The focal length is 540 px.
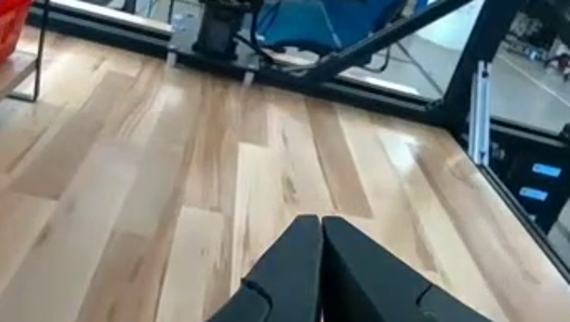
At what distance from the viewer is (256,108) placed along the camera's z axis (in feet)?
2.20

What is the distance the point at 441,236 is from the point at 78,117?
36.7cm

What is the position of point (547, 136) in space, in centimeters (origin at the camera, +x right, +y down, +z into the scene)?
(42.1, -3.9, 86.0)

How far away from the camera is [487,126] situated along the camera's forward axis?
2.467ft

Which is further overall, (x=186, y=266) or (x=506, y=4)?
(x=506, y=4)

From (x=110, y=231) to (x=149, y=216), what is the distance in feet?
0.12

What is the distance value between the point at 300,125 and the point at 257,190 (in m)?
0.19

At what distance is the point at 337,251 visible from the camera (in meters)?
0.09

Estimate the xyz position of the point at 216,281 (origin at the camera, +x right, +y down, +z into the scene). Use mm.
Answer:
(-47, 82, 367)

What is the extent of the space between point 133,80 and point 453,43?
46.9 cm

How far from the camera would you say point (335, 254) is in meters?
0.09

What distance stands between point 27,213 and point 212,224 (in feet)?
0.44

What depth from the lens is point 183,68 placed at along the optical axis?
723 millimetres

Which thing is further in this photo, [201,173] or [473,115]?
[473,115]

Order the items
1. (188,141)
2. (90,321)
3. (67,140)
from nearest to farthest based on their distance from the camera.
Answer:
(90,321), (67,140), (188,141)

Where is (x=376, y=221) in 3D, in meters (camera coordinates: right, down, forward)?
(0.085, 0.056, 0.501)

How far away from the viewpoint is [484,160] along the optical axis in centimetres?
72.9

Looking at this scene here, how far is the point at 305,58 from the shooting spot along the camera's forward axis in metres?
0.81

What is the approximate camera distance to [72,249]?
0.35 m

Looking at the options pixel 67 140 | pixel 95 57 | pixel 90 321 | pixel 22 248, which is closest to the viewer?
pixel 90 321

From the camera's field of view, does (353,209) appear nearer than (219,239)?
No

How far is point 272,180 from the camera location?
0.52m

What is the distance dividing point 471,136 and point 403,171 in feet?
0.60
